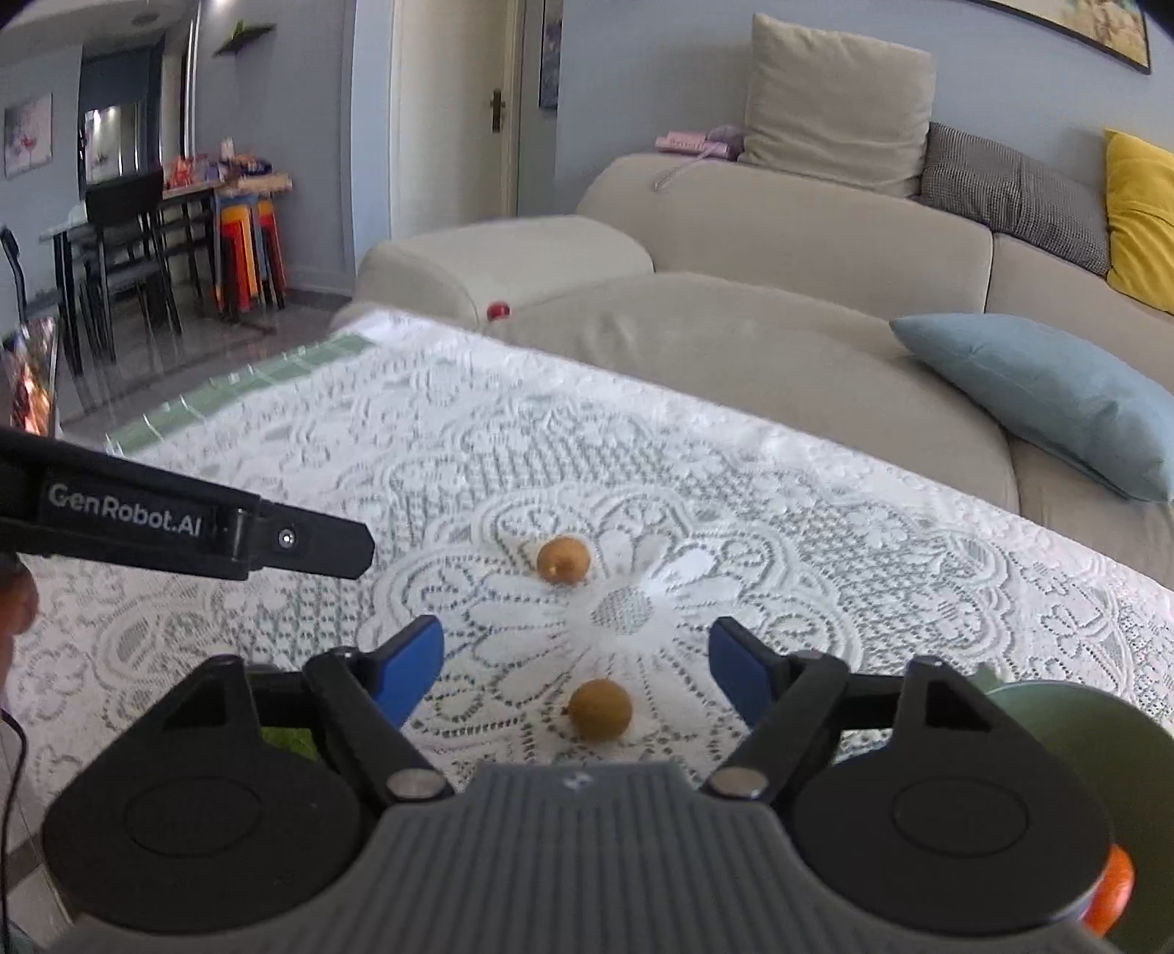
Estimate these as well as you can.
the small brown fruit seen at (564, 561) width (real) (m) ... 0.028
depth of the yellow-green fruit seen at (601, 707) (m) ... 0.206
